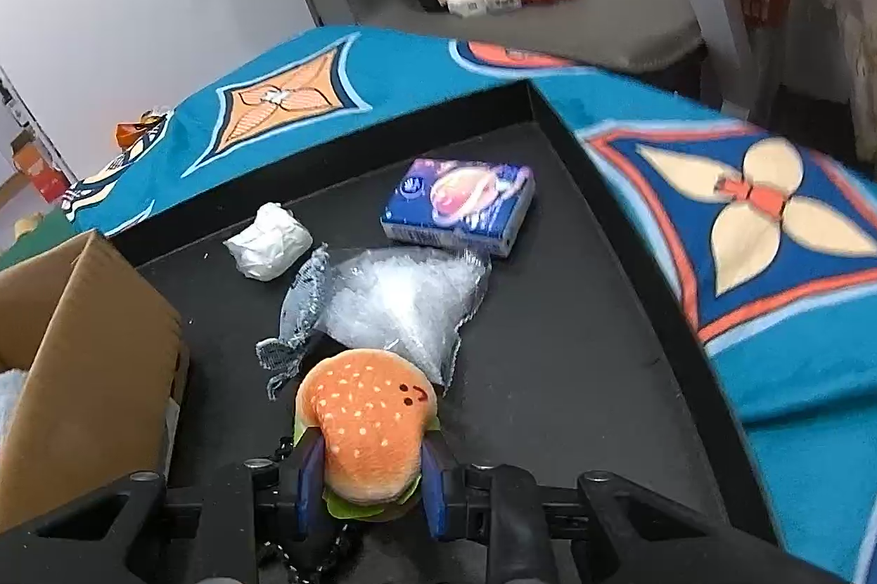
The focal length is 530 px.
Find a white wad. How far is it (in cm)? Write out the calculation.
Pixel: (269, 242)
Endpoints: (239, 271), (294, 218)
Size in pixels = √((294 - 239)² + (271 - 218)²) = 76 px
Real size ≈ 4.4 cm
Depth = focal length × real size / size in pixels = 530 × 4.4 / 76 = 30.7 cm
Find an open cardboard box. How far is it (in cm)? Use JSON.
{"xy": [79, 329], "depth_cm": 19.9}
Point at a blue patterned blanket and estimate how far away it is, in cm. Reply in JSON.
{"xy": [782, 245], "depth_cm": 20.6}
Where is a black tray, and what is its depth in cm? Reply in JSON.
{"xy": [627, 344], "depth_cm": 20.8}
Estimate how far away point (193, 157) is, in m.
0.488
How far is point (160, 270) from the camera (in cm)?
36.8
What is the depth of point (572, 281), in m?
0.237
